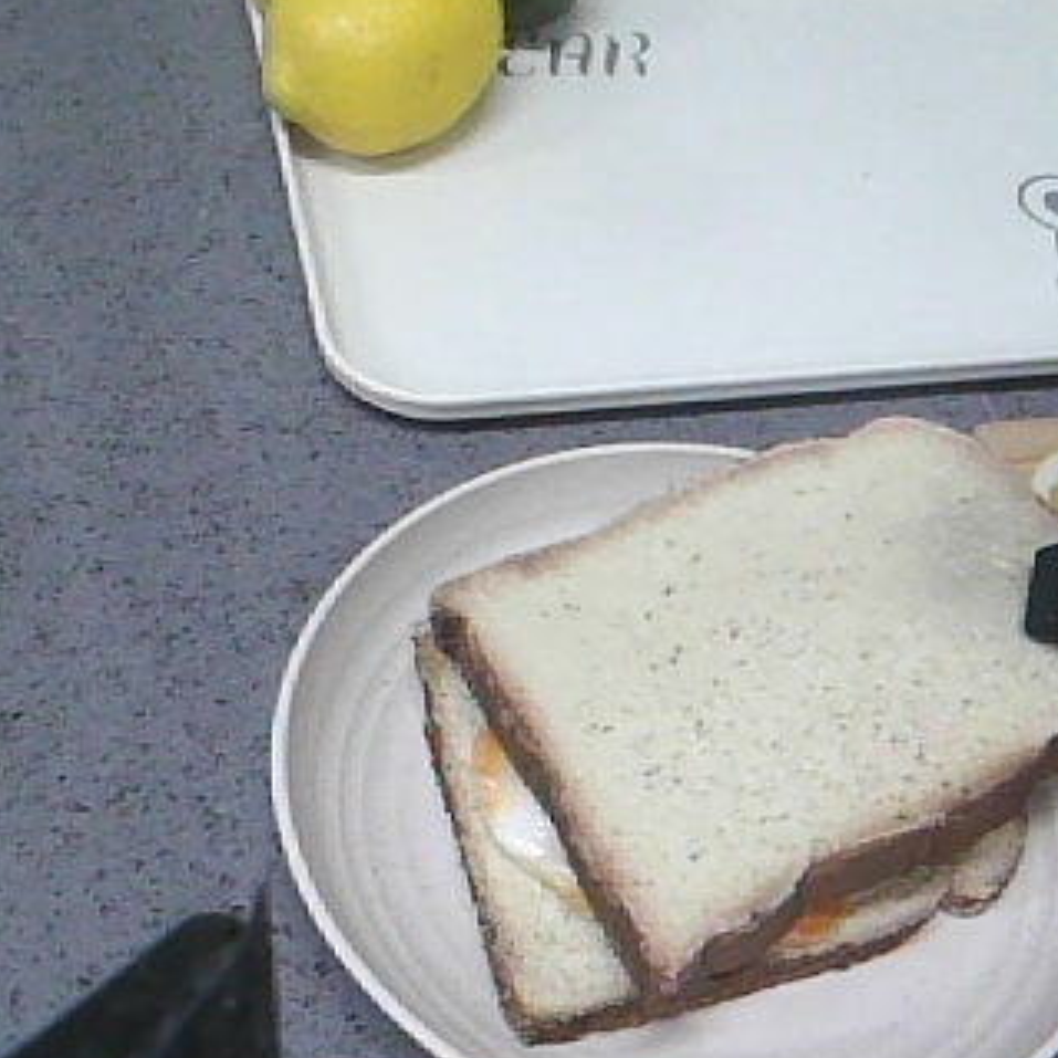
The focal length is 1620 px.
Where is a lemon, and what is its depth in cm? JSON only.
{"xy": [389, 21], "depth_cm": 49.8}
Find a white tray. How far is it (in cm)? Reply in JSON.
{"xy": [747, 180], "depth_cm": 57.1}
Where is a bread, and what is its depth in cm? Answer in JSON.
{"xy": [771, 694], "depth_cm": 34.7}
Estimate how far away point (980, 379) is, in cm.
51.4
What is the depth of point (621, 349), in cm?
49.5
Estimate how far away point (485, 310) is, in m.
0.496
